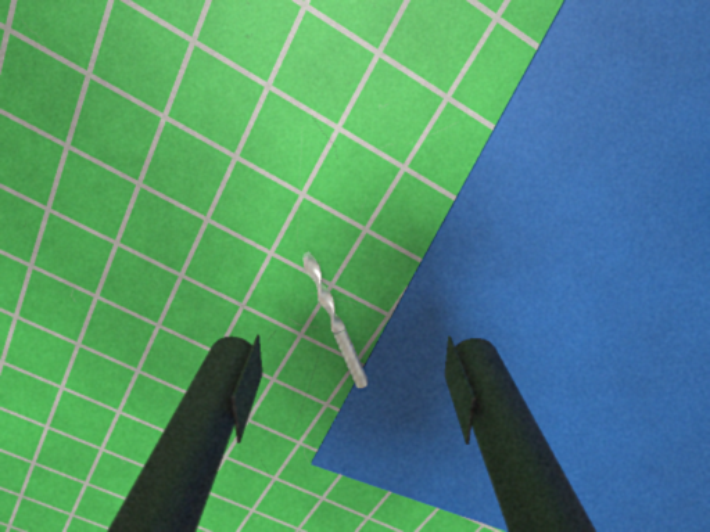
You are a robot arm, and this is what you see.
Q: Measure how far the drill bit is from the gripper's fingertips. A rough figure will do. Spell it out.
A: nine centimetres
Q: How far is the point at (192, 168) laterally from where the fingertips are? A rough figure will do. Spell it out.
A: left seven centimetres
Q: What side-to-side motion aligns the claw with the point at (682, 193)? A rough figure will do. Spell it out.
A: right fourteen centimetres
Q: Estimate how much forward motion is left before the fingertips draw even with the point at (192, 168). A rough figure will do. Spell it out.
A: nine centimetres
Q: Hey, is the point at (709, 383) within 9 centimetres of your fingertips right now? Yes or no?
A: no
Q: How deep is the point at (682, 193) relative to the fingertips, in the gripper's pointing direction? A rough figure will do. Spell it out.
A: eight centimetres
